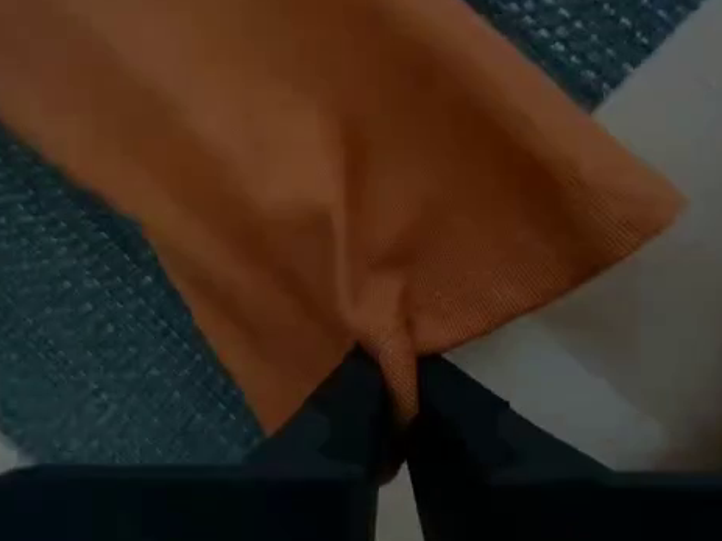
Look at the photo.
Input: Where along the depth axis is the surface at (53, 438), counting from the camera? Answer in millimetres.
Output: It's roughly 177 millimetres from the lens.
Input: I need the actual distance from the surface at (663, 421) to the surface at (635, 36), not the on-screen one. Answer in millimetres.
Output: Approximately 106 millimetres.
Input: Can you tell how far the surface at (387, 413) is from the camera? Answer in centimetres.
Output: The depth is 7 centimetres.
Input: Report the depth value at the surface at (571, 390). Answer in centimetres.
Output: Around 15 centimetres.
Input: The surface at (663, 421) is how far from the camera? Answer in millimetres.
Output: Roughly 145 millimetres from the viewpoint.
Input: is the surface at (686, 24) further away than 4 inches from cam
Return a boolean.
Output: True
